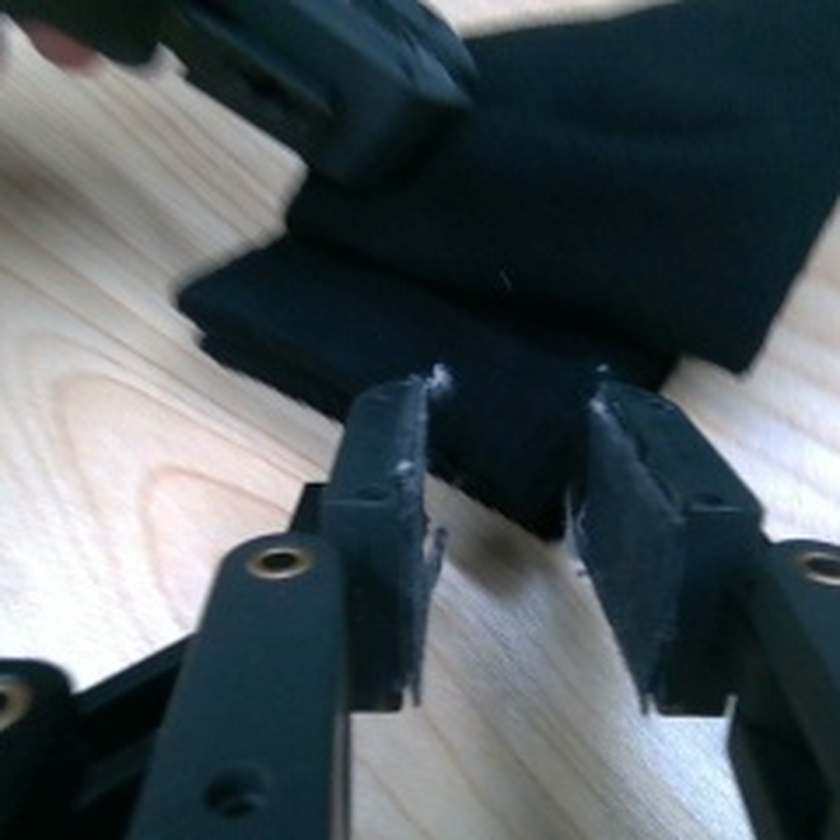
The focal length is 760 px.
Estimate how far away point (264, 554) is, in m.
0.066
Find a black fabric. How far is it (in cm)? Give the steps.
Position in the image: (579, 253)
Edges: (480, 87), (719, 361)
Apparent size = √((719 - 480)² + (361 - 87)²) = 364 px
Actual size ≈ 5.4 cm
Distance = focal length × actual size / apparent size = 760 × 5.4 / 364 = 11.3 cm
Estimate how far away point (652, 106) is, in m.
0.109
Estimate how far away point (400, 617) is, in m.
0.070
